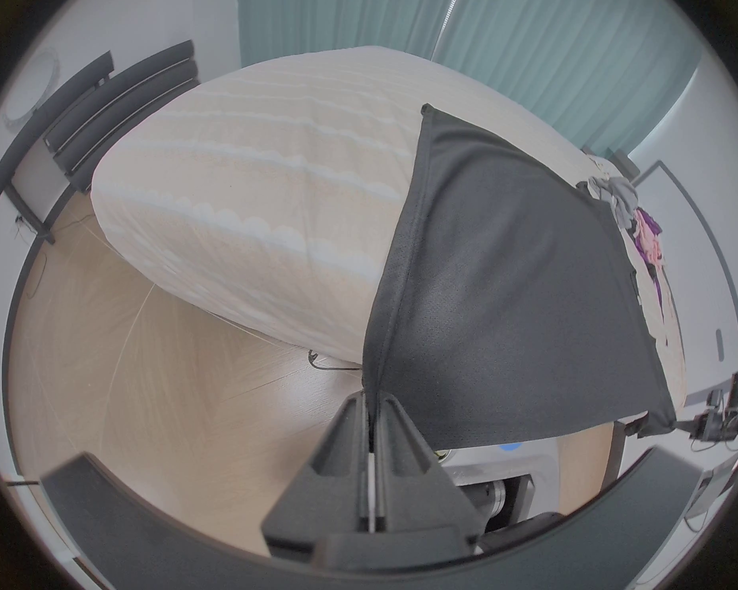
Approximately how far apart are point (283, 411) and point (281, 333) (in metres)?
0.301

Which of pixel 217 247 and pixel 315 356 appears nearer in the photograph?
pixel 217 247

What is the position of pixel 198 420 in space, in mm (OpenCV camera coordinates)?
(-450, 332, 396)

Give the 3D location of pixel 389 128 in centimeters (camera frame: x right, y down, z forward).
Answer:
(2.6, -21.5, 22.1)

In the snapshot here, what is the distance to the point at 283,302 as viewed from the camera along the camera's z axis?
0.189m

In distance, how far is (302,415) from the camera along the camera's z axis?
18.53 inches

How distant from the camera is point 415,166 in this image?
0.194 metres

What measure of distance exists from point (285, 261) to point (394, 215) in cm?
9.4

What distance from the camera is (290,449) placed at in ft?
1.418

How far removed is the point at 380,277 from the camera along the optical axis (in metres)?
0.148

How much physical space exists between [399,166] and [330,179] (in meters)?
0.077

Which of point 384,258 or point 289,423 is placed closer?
point 384,258

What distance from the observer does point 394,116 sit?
0.789 feet

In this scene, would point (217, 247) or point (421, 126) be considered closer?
point (217, 247)

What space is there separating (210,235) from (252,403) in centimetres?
47.9

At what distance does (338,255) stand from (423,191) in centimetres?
10.6

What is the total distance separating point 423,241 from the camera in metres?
0.161

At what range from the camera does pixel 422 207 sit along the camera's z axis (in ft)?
0.558

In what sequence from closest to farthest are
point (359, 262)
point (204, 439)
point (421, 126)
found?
point (359, 262), point (421, 126), point (204, 439)

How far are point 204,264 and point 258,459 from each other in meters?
0.520

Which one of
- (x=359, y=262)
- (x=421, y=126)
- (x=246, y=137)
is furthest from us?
(x=421, y=126)

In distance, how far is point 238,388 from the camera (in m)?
0.456

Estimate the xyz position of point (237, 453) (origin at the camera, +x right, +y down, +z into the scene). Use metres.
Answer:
(-0.339, 0.409, 0.396)
